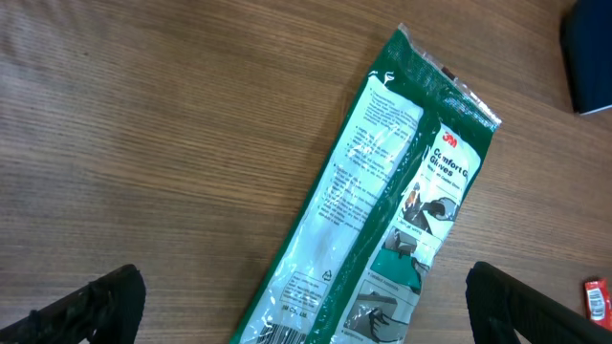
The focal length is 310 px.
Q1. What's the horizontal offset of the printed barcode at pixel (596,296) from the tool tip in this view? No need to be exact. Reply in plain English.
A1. Measured sideways from the fingers, the position of the printed barcode at pixel (596,296) is 318 mm right.

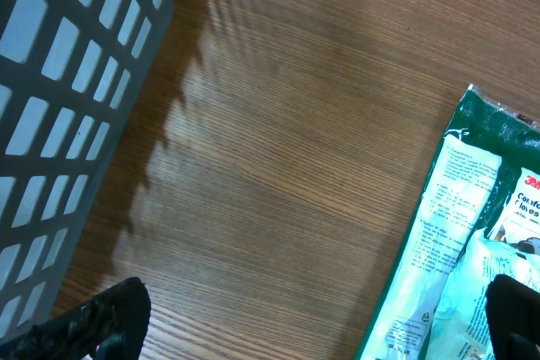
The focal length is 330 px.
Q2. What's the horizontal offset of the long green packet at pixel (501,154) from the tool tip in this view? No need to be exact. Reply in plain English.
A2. Measured sideways from the fingers, the position of the long green packet at pixel (501,154) is 159 mm right.

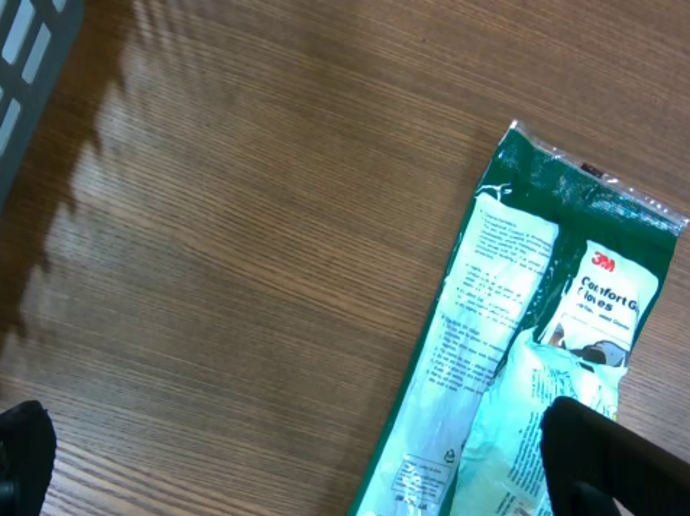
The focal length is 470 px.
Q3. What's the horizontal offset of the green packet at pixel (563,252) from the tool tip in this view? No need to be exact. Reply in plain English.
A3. Measured sideways from the fingers, the position of the green packet at pixel (563,252) is 158 mm right.

